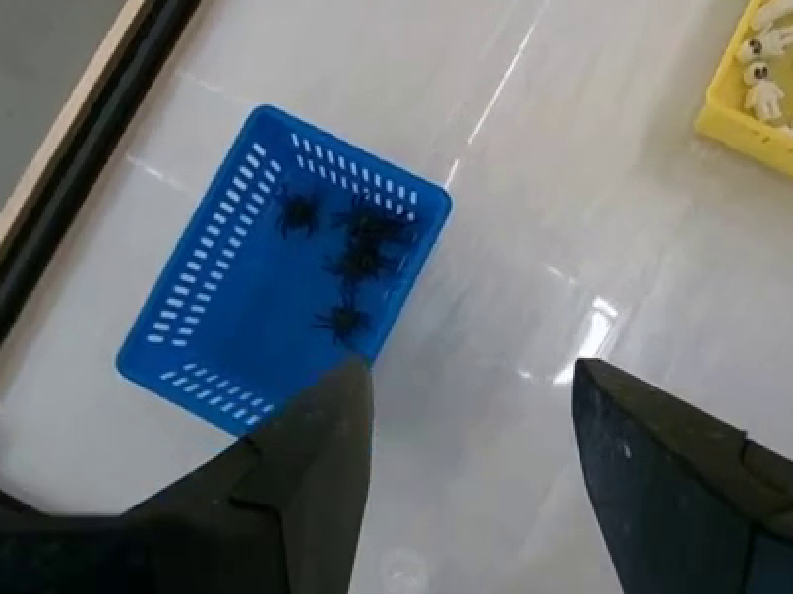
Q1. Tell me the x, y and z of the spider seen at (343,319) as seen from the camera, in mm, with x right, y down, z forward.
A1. (-42, 26, 361)

